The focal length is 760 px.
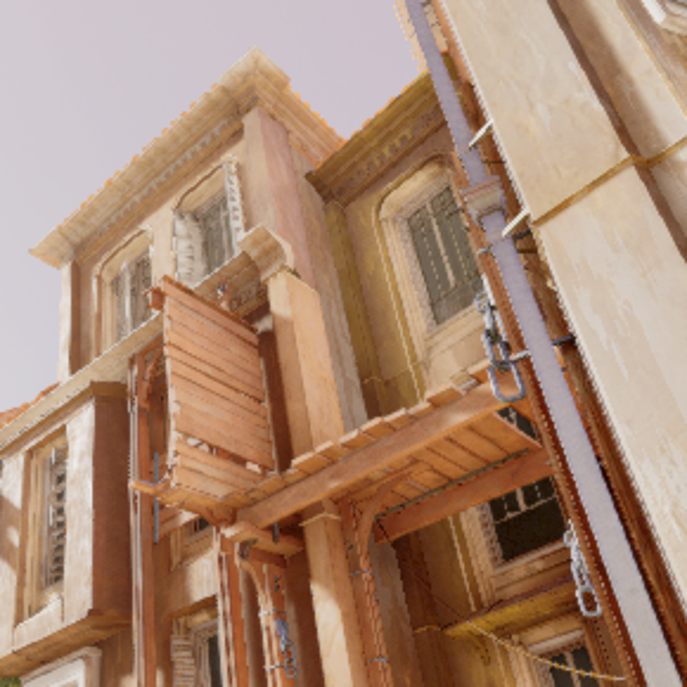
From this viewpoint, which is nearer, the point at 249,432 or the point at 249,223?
the point at 249,432

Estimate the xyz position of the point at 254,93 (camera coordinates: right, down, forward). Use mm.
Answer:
(-1570, -4230, 13607)

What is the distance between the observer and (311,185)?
46.3 feet

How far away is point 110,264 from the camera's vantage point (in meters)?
15.1

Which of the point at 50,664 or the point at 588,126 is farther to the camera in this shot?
the point at 50,664

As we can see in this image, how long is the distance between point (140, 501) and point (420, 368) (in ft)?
15.3

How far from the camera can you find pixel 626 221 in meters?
3.52

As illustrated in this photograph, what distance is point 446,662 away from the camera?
9195mm

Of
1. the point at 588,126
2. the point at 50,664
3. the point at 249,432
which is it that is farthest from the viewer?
the point at 50,664

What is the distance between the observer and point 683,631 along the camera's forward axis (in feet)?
10.4

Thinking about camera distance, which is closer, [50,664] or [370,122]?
[50,664]

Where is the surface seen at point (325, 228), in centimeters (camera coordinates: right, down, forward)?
(-35, -195, 1369)

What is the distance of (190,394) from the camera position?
9.40 m

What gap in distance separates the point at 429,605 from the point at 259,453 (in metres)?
2.98

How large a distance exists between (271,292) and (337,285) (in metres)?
2.00

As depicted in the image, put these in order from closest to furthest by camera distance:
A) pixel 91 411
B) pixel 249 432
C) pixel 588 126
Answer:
1. pixel 588 126
2. pixel 249 432
3. pixel 91 411

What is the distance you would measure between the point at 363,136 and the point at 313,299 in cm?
363

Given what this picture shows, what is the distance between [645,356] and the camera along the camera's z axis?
10.5 feet

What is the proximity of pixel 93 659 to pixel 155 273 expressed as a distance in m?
6.64

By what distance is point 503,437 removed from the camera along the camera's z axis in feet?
27.9

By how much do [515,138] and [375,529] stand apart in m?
6.72

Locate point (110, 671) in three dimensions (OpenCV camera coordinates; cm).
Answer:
(-340, 478, 1044)

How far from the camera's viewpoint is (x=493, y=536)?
32.5 ft
